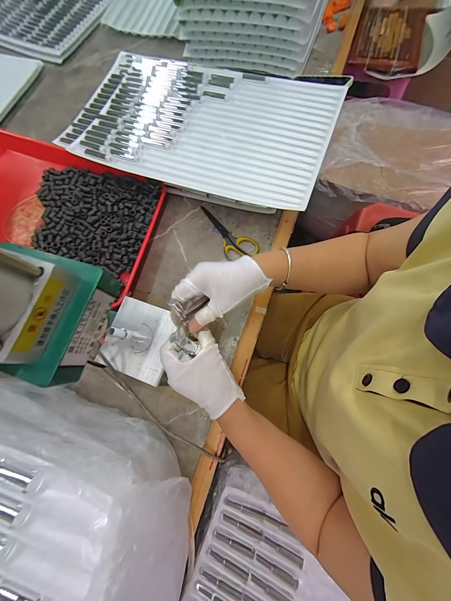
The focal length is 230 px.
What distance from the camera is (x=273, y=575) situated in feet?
1.337

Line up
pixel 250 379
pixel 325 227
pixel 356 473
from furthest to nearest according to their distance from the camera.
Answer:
pixel 325 227 > pixel 250 379 > pixel 356 473

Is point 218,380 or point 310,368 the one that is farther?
point 310,368

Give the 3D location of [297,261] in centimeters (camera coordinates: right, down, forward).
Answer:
(10.7, -5.8, 34.1)

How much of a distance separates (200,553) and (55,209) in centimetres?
72.2

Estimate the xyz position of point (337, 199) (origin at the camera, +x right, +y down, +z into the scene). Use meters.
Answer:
(0.375, -0.339, 0.767)

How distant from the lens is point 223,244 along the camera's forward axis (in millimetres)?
474

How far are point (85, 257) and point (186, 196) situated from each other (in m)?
0.248

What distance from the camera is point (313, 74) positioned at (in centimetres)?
59.4

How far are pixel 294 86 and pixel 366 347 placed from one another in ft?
1.822

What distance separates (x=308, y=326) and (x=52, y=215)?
566 mm

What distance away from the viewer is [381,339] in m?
0.226

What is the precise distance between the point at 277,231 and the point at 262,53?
0.479 meters

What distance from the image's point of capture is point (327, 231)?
0.979m

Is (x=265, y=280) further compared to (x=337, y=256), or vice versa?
(x=337, y=256)

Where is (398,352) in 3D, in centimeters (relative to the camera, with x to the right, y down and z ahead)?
(15.6, 4.6, 20.5)

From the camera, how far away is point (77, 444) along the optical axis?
0.885 feet

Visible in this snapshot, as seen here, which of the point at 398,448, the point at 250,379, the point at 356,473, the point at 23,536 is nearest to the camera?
the point at 398,448

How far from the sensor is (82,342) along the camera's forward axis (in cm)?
19.2

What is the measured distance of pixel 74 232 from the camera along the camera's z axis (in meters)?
0.461

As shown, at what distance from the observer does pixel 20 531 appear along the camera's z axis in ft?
0.802

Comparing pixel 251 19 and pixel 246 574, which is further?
pixel 251 19

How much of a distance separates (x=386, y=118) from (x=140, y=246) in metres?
0.968
